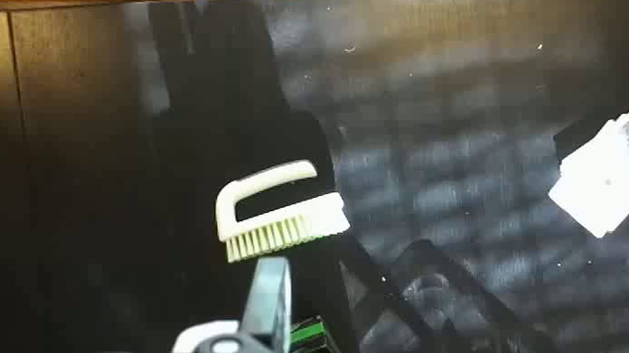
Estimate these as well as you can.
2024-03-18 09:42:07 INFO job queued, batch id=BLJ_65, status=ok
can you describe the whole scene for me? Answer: a pale scrub brush with a curved handle is lying on a dark, glossy surface covered in shadows and soft reflections. part of a gripper pokes in from the bottom edge, with something black and green next to it. over at the right edge there's a white, angular object that's partly cut off.
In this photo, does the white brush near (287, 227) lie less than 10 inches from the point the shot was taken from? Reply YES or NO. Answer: NO
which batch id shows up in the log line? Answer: the batch id is BLJ_65.
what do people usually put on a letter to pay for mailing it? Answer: a postage stamp
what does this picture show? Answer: a white scrub brush with a handle lies on a dark, shiny surface, with part of a gripper at the bottom and something white at the right edge.
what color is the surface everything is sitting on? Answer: it's mostly dark, close to black, with a brownish tint in places.
